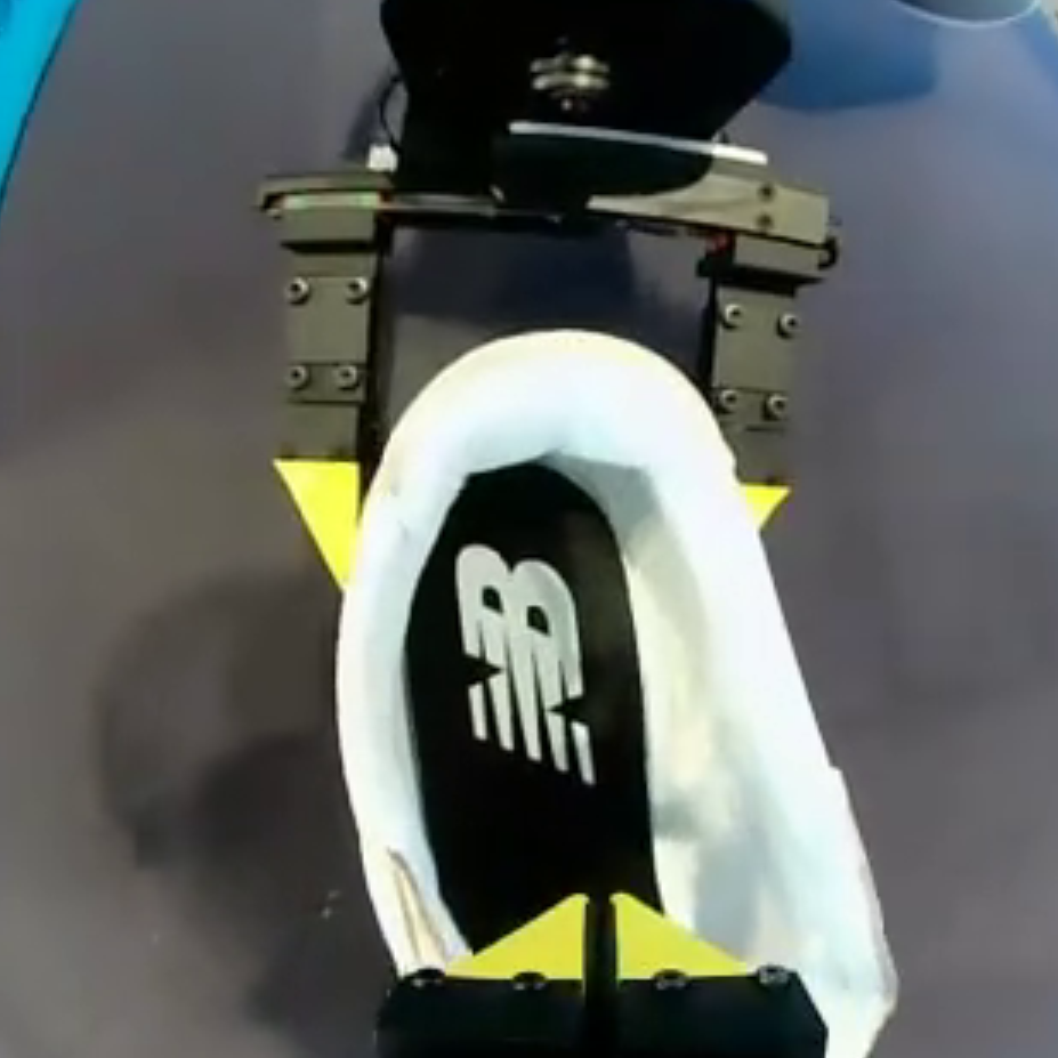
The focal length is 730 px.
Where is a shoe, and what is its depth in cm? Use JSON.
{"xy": [576, 710], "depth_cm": 17.4}
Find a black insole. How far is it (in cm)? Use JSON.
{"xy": [522, 659], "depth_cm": 17.0}
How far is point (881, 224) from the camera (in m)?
0.25
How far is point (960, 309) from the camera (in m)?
0.25
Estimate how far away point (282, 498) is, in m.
0.20
